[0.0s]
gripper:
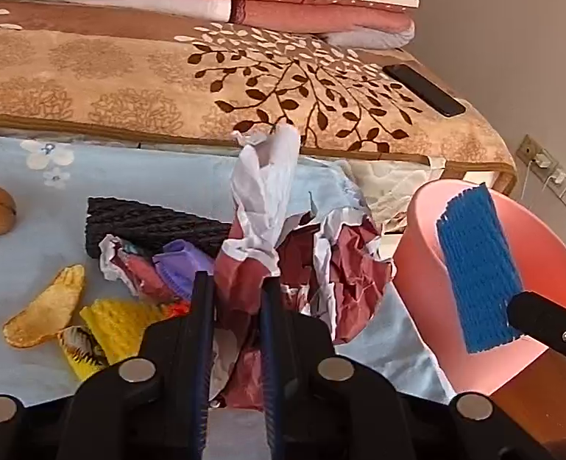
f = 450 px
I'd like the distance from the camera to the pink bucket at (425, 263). About 369 mm
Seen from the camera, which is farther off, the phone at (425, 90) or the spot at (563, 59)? The spot at (563, 59)
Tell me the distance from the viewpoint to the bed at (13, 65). About 418 mm
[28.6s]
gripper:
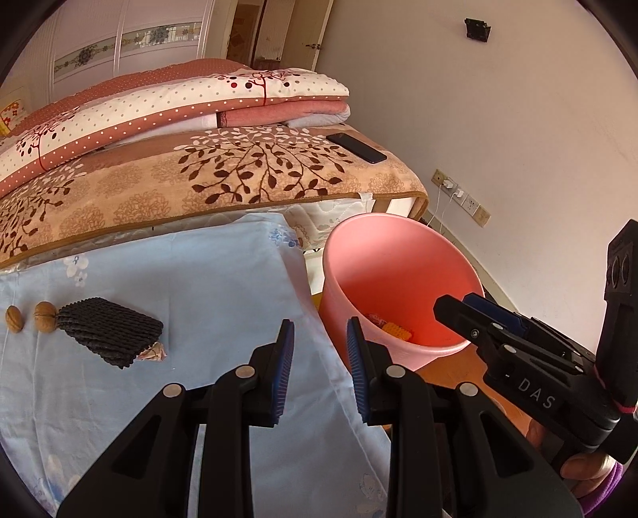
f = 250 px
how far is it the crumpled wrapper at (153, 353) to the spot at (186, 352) About 33 mm
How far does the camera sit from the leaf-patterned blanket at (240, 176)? About 387 mm
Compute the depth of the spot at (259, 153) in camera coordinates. About 439 mm
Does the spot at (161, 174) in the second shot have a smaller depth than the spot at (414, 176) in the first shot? Yes
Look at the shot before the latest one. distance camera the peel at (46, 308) About 240 mm
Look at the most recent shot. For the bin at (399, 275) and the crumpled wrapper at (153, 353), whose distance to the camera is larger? The bin
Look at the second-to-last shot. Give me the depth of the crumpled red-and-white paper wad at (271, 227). About 127 mm
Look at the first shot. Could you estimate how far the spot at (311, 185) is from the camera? About 424 mm
